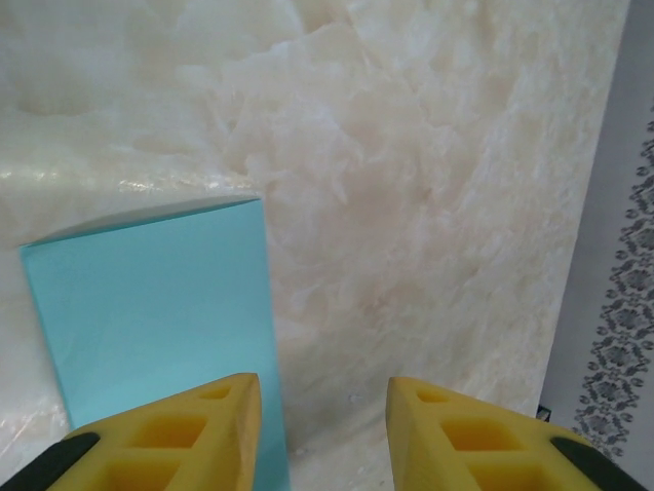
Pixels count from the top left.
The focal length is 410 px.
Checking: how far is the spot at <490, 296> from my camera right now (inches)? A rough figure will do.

16 in

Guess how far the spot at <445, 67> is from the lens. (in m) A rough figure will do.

0.27 m

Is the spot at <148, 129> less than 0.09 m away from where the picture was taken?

no

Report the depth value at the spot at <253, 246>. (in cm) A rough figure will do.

20 cm

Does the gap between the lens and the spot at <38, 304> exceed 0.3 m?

no

